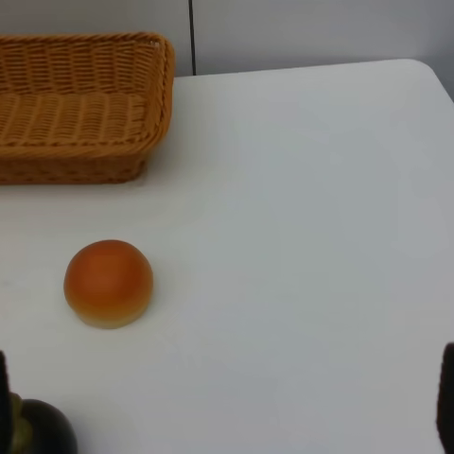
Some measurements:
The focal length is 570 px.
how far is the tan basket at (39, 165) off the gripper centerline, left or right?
left by 0.143 m

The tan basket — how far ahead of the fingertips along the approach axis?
approx. 0.405 m

